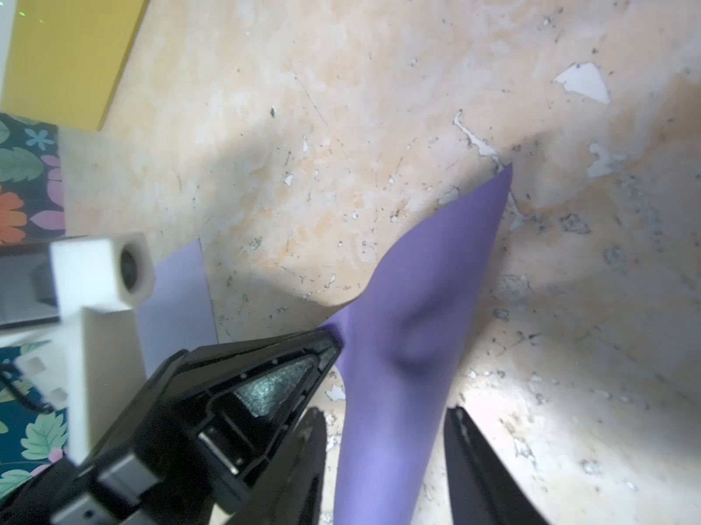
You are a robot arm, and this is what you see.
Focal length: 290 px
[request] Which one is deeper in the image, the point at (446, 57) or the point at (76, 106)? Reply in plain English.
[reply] The point at (76, 106) is further away.
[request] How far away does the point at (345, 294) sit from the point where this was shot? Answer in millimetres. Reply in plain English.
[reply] Somewhere near 174 millimetres.
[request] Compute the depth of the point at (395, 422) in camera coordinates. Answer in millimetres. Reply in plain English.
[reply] Looks like 132 millimetres.
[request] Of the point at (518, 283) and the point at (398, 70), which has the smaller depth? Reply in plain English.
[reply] The point at (518, 283).
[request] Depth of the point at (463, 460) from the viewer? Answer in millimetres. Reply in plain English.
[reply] 74 millimetres.
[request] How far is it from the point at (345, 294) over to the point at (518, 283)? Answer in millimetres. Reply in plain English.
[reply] It's about 92 millimetres.
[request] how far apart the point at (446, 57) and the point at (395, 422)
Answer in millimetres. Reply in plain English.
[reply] It's about 159 millimetres.
